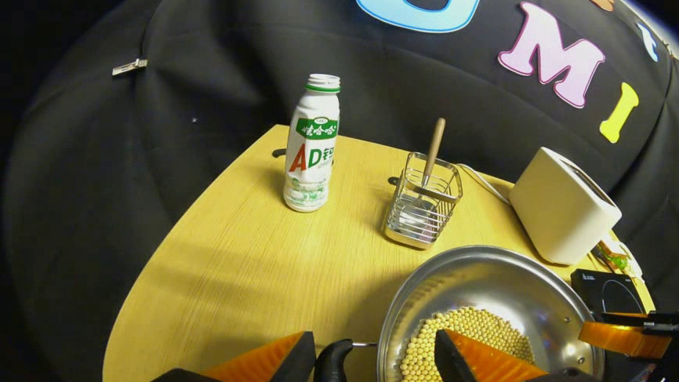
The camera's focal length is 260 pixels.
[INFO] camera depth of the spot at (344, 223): 13.3 in
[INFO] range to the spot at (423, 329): 8.1 in
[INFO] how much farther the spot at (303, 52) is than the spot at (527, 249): 6.0 in
